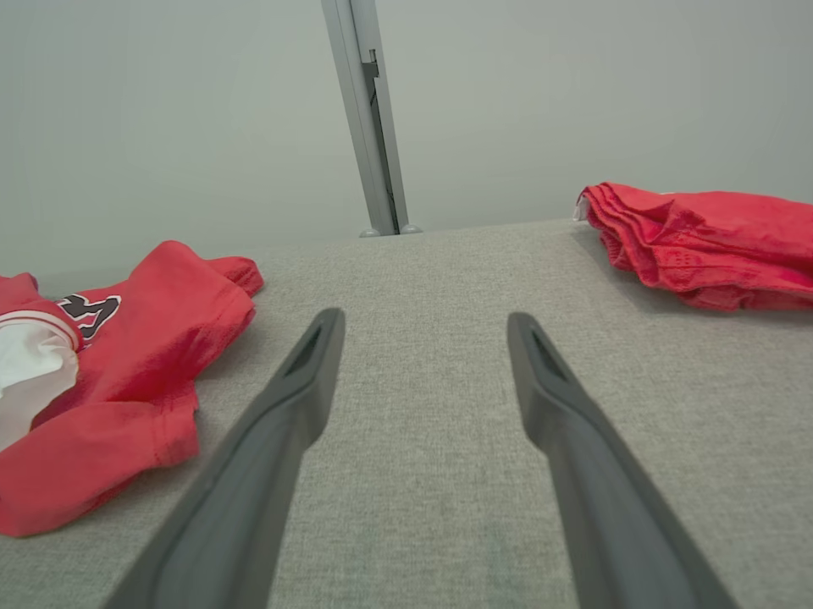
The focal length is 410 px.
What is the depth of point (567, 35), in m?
0.514
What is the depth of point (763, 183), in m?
0.602
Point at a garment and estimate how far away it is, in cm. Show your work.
Pixel: (111, 371)
Edges: (35, 533), (199, 256)
Apparent size = √((199 − 35)² + (533 − 256)²) = 322 px
Actual size ≈ 15.8 cm
Depth = focal length × actual size / apparent size = 410 × 15.8 / 322 = 20.1 cm
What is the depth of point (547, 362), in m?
0.091
